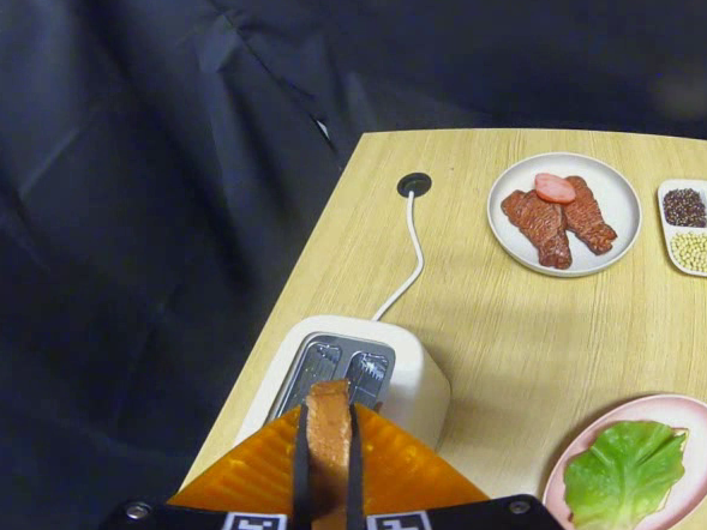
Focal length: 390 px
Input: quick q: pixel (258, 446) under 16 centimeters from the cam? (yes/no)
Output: Yes
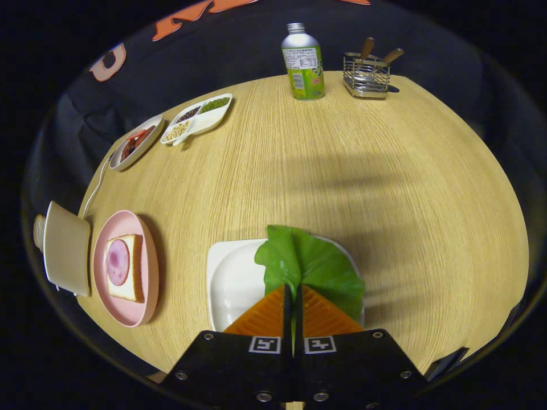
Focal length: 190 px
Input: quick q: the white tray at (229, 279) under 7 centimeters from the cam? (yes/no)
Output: No
